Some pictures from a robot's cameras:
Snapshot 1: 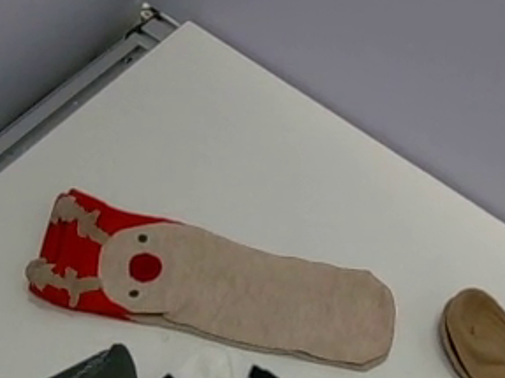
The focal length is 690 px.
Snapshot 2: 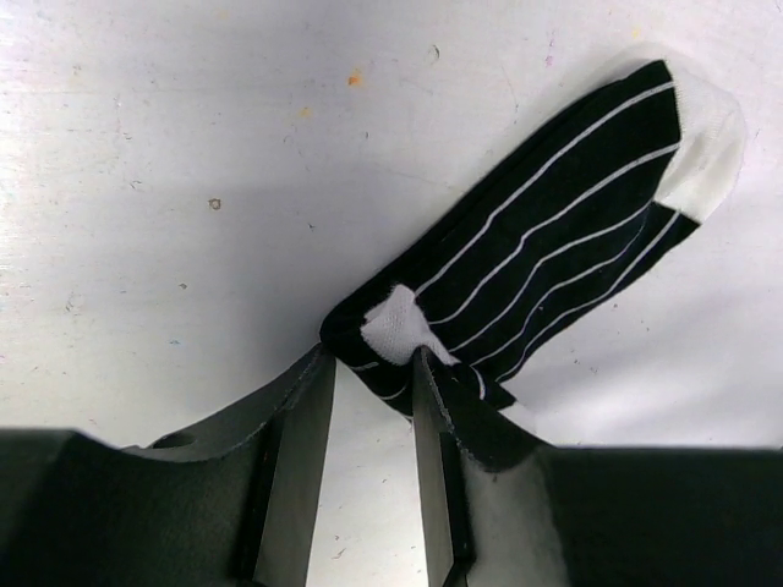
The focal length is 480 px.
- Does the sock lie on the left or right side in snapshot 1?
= left
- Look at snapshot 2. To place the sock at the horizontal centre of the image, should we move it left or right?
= left
